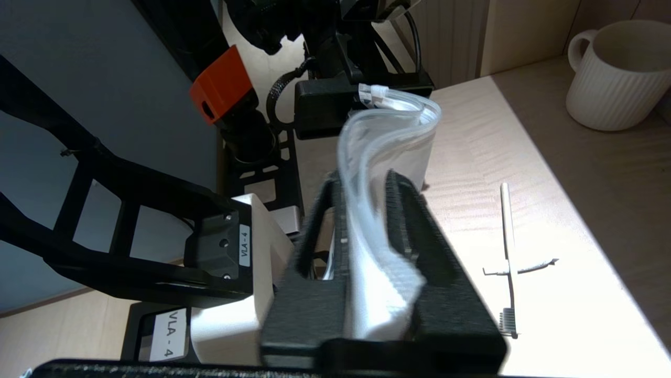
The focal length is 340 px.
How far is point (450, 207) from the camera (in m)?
0.422
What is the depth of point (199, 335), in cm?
28.4
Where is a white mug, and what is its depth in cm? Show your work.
Position in the image: (620, 83)
Opposite edges: (618, 22), (618, 129)
Span in the image = 129 - 22 = 107 px
True span ~ 12.4 cm
Distance from the camera = focal length * true span / span in the image = 340 * 12.4 / 107 = 39.4 cm
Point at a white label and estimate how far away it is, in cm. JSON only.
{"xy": [243, 260], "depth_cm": 29.5}
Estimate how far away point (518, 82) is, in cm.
50.0
